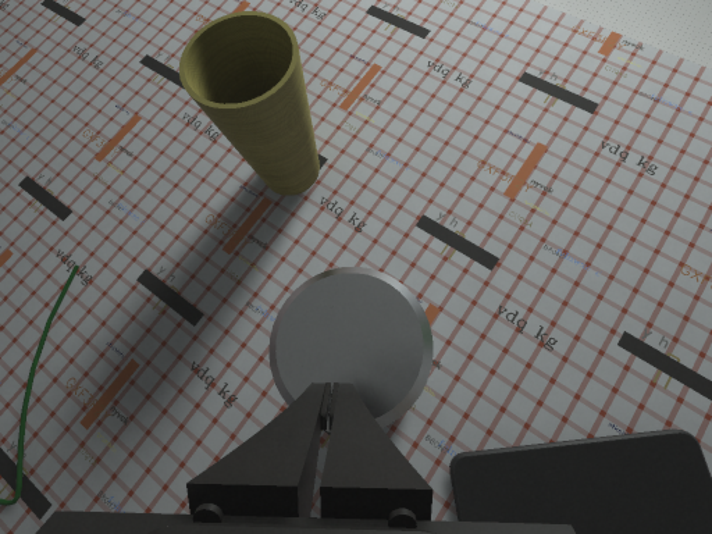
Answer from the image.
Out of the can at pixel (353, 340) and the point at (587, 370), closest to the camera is the can at pixel (353, 340).
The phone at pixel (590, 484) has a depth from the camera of 22.9 cm.
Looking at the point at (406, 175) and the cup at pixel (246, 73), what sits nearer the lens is the cup at pixel (246, 73).
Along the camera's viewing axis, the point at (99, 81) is 37.5 cm out.
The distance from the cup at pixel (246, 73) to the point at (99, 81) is 21.3 cm.
